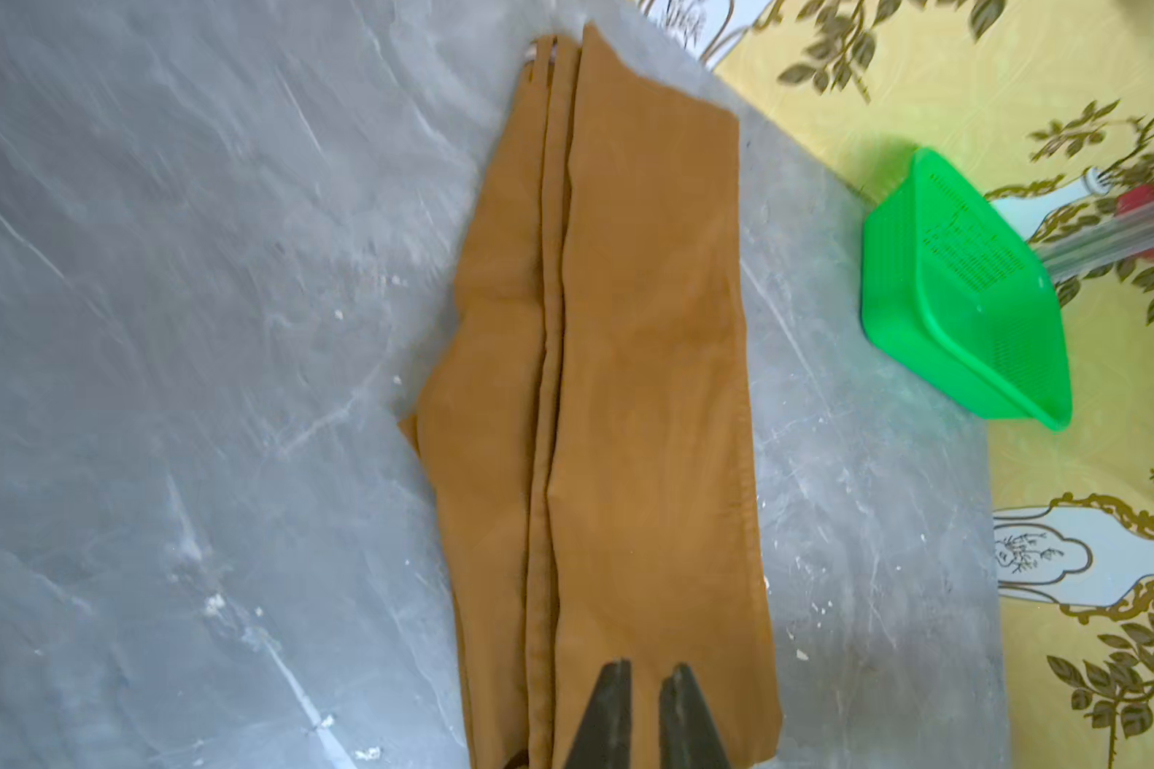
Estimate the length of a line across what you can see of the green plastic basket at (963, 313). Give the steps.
Real size: about 38.1 cm
Edge pixels: (871, 213), (1071, 412)
Apparent size = sqrt((1071 - 871)^2 + (412 - 213)^2) = 282 px
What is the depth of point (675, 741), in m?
0.074
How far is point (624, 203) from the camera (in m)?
0.408
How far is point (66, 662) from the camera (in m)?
0.220
